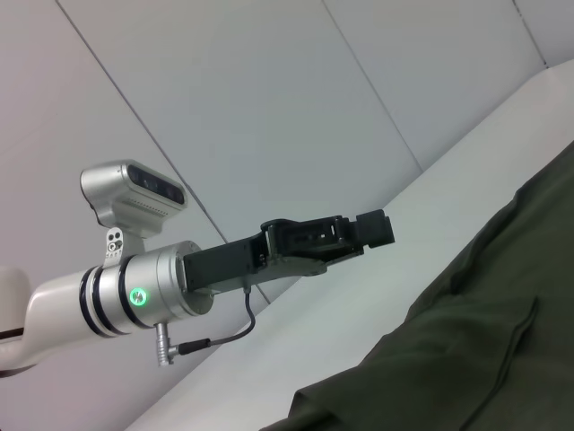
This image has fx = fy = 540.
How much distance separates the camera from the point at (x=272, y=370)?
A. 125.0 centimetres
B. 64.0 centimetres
B. 64.0 centimetres

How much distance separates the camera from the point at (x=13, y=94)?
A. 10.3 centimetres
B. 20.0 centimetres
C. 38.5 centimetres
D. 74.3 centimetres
D. 74.3 centimetres

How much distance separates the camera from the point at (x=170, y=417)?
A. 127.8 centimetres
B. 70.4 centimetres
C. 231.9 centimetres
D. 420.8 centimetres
B. 70.4 centimetres

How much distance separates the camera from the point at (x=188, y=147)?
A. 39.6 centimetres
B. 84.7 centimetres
B. 84.7 centimetres

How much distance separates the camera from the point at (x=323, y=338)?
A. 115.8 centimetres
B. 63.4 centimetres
B. 63.4 centimetres

